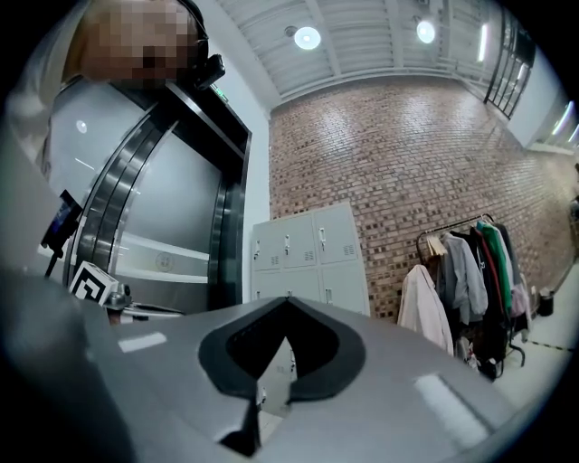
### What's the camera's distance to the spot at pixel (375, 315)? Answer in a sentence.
The estimated depth of the spot at pixel (375, 315) from the camera is 83.9 centimetres.

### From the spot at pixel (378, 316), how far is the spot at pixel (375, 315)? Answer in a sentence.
The real-world distance between the spot at pixel (378, 316) and the spot at pixel (375, 315) is approximately 2.3 centimetres.

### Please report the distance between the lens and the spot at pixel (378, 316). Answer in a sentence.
The camera's distance to the spot at pixel (378, 316) comes out to 82.8 centimetres.

